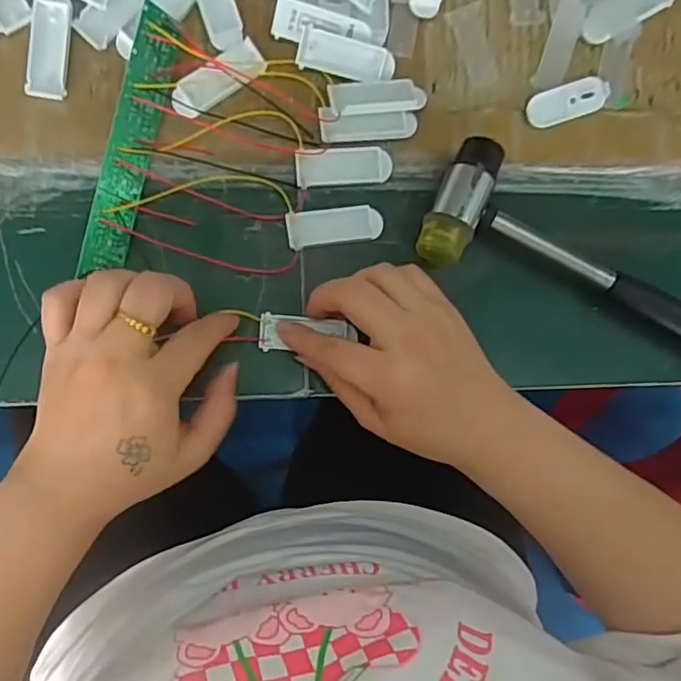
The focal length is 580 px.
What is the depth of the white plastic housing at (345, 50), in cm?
34.0
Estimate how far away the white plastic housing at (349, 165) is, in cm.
34.5
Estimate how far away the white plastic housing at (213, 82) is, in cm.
33.4
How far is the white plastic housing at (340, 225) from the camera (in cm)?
34.7
